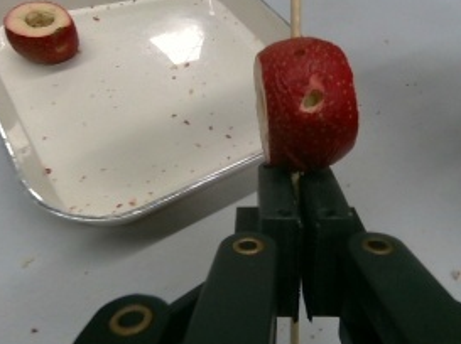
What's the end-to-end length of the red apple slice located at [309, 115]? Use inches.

roughly 1.1 in

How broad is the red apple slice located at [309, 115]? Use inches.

roughly 0.7 in

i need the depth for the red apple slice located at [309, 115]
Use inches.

roughly 2.9 in

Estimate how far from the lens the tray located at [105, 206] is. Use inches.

roughly 5.4 in

